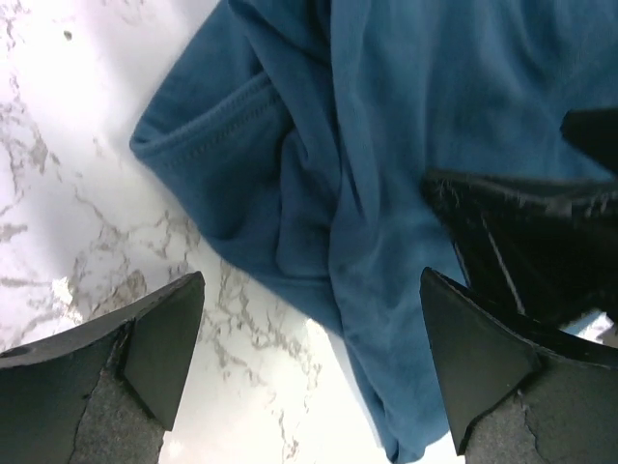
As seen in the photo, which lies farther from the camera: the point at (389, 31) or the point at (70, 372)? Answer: The point at (389, 31).
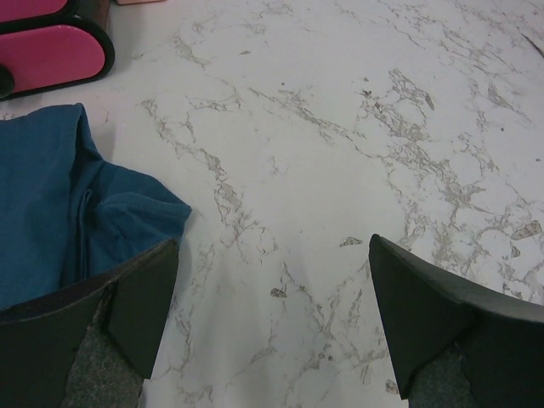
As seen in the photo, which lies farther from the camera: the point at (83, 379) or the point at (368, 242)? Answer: The point at (368, 242).
